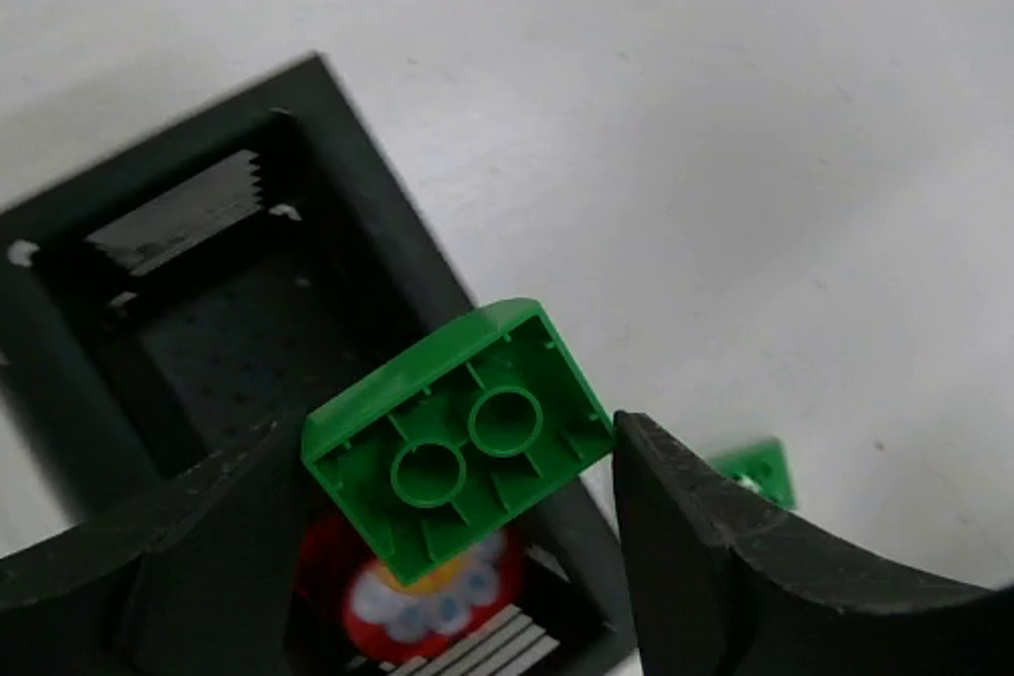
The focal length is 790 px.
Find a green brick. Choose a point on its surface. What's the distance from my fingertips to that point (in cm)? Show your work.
Where the fingertips would meet: pixel (458, 429), depth ~ 14.9 cm
Green brick: pixel (480, 421), depth ~ 13.8 cm
Forward = object depth - fingertip depth = 13.8 - 14.9 = -1.1 cm
Right of the fingertips ~ 0.4 cm
Down from the fingertips ~ -0.3 cm
Total distance = sqrt(forward**2 + right**2 + down**2) = sqrt((-1.1)**2 + 0.4**2 + (-0.3)**2) = 1.2 cm
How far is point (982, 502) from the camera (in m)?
0.410
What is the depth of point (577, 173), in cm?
36.5
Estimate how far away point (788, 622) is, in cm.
6.3
